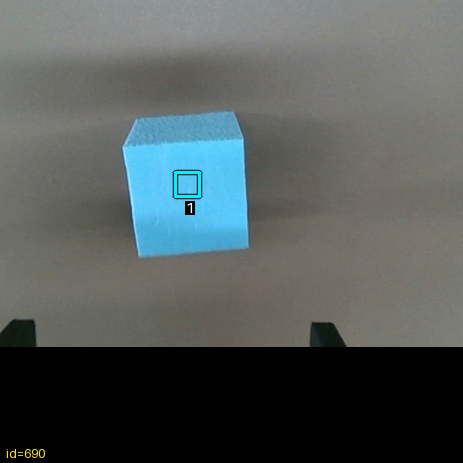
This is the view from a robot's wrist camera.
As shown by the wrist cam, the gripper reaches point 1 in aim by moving up.
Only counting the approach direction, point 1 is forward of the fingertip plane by 78 mm.
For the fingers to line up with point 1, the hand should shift 2 mm to the right.
